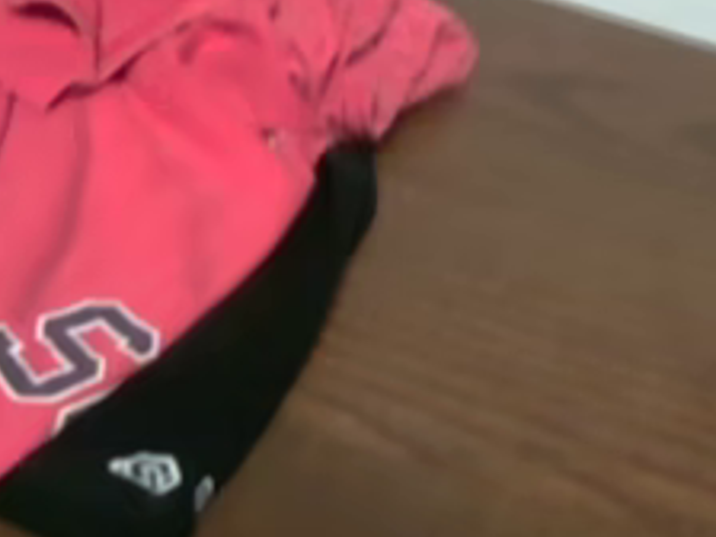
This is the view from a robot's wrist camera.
distance from camera to the point at (340, 199) (millimeters): 404
larger camera distance the point at (621, 171) or the point at (359, 477): point at (621, 171)
camera-to-point at (529, 116) distance (millimeters): 494
the point at (560, 413) camera range (millimeters): 350
